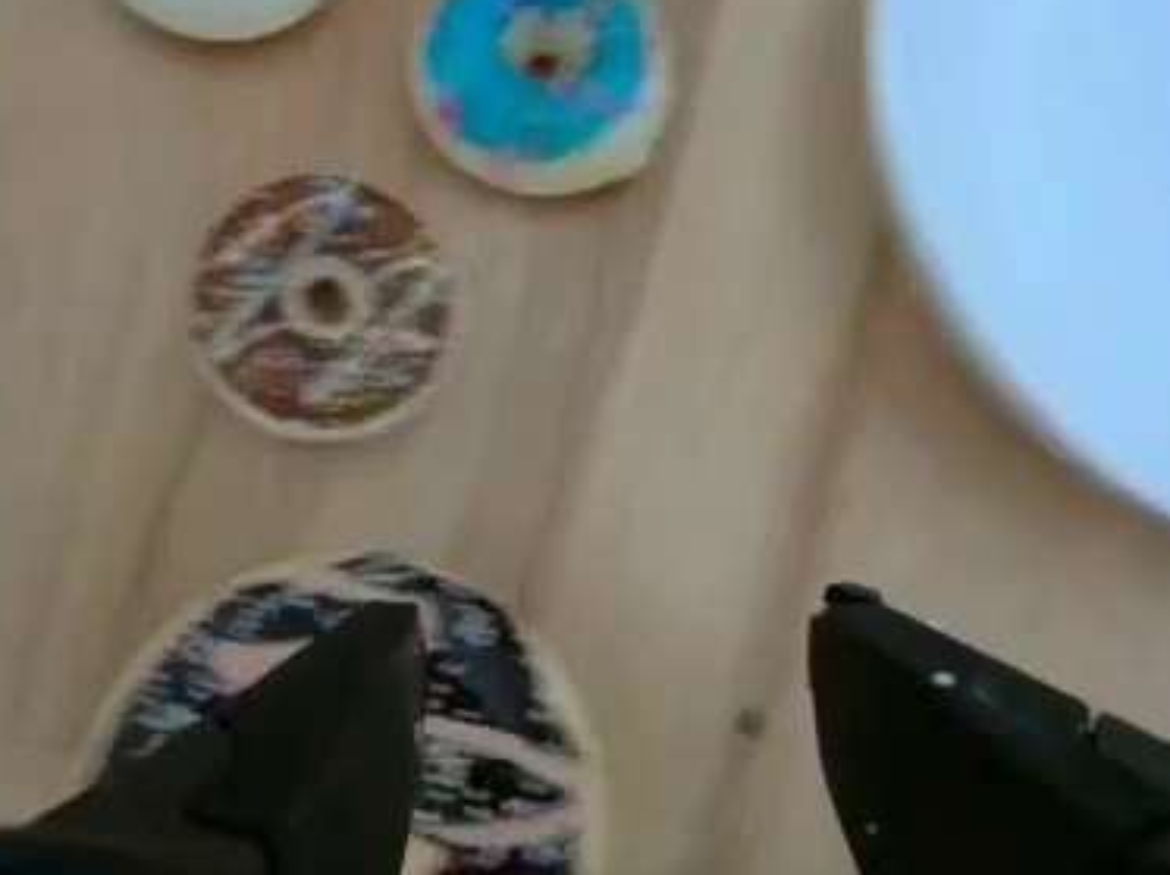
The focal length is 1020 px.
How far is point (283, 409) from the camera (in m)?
0.17
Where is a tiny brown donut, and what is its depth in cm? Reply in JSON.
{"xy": [321, 274], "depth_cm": 17.3}
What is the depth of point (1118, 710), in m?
0.19
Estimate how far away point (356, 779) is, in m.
0.08
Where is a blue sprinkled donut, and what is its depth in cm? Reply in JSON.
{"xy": [537, 64], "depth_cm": 18.1}
